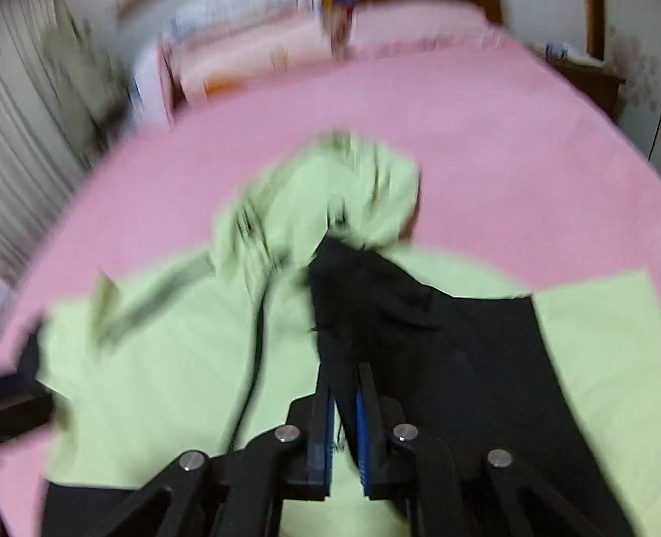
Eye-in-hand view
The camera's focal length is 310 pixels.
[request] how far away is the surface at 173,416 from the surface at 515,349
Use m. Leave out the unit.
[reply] 0.330
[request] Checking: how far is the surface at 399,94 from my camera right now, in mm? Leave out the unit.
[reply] 629
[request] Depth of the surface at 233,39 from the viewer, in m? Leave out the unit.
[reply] 0.837
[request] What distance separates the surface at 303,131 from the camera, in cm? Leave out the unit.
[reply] 59.3
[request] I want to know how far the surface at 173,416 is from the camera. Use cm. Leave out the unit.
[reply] 26.0
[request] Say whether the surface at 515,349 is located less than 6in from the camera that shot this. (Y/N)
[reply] N
